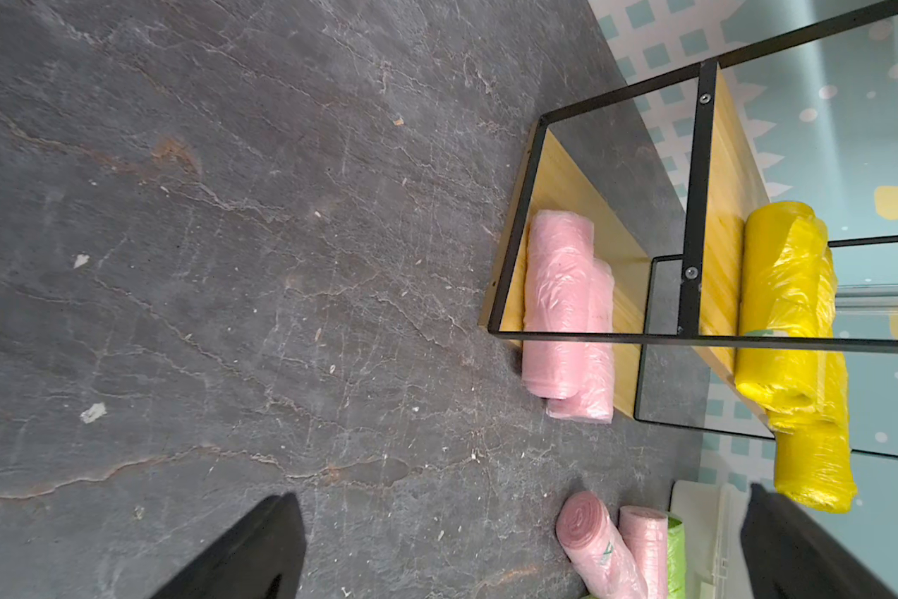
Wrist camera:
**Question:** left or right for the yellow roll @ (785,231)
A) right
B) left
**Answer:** A

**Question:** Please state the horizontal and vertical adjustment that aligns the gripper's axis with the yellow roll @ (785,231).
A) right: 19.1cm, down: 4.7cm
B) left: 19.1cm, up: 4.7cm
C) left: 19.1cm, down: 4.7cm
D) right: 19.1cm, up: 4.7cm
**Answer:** A

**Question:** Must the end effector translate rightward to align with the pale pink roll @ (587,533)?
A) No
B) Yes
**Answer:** B

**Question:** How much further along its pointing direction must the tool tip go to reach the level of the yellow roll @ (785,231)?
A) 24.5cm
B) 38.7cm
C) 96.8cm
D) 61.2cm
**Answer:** A

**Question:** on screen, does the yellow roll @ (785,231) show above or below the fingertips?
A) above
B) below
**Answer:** A

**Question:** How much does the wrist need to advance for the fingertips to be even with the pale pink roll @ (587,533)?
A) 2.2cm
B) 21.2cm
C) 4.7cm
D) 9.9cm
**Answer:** B

